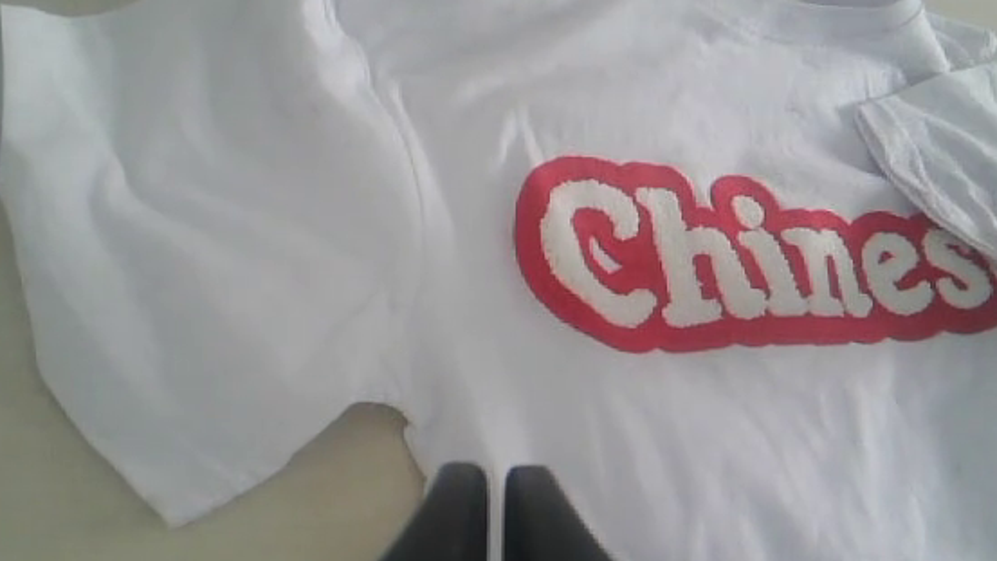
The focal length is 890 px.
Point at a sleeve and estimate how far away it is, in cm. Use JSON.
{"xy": [210, 184], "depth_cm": 30.1}
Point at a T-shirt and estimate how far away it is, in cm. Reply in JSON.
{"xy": [662, 240], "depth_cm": 37.8}
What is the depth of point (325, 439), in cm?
29.3
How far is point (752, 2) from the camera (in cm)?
42.1
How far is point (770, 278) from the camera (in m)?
0.394
